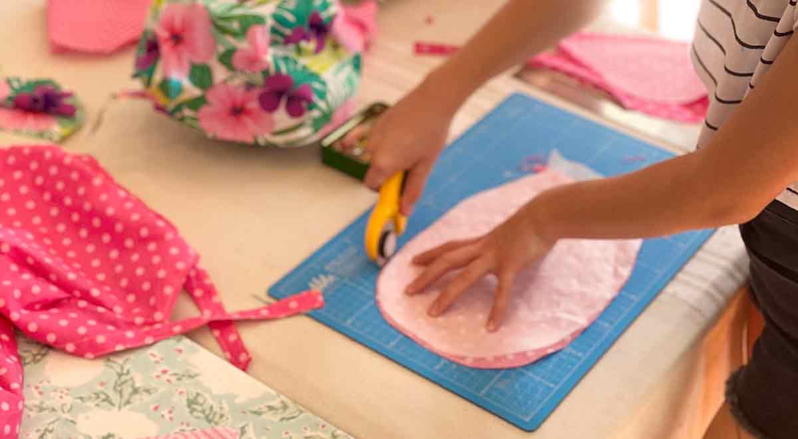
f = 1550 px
Between the pink fabric oval piece and the pink fabric bundle seen at [634, 72], which is further from where the shot was taken?

the pink fabric bundle

Not the pixel distance, the real one: how far is the pink fabric oval piece seen at [534, 289] from the pink fabric bundle seen at [634, 72] (metres)?

~0.46 metres

